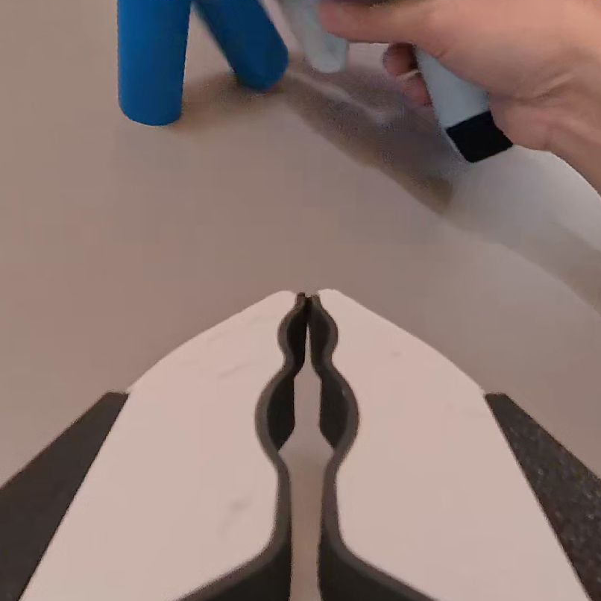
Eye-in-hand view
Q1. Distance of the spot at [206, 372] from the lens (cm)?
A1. Somewhere near 9.9 cm.

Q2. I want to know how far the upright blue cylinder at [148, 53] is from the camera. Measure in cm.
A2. The upright blue cylinder at [148, 53] sits about 26.4 cm away.

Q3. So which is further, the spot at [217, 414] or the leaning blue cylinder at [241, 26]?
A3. The more distant is the leaning blue cylinder at [241, 26].

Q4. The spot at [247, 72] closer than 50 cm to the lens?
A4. Yes.

